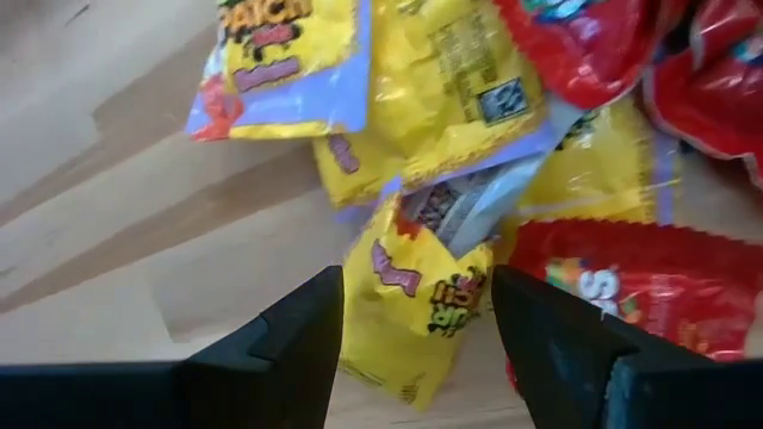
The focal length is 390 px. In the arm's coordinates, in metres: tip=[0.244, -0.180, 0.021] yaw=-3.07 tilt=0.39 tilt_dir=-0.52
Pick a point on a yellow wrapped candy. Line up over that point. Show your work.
Yellow wrapped candy: pixel (425, 297)
Where the gripper would land: (425, 281)
Offset right in the picture ≈ 0.001 m
Offset up in the picture ≈ -0.004 m
Picture right, in the arm's axes = (cos(yaw), sin(yaw)) = (cos(-3.07), sin(-3.07)) = (-0.997, -0.072)
Picture up, in the arm's axes = (-sin(yaw), cos(yaw)) = (0.072, -0.997)
Move = offset right × picture right + offset up × picture up = 0.001 × (-0.997, -0.072) + (-0.004) × (0.072, -0.997) = (-0.001, 0.004) m
New position = tip + move = (0.244, -0.180) + (-0.001, 0.004) = (0.243, -0.176) m
Distance to move = √((-0.001)² + 0.004²) = 0.004 m
Already lined up (within 0.02 m)? 0.004 < 0.02, so yes
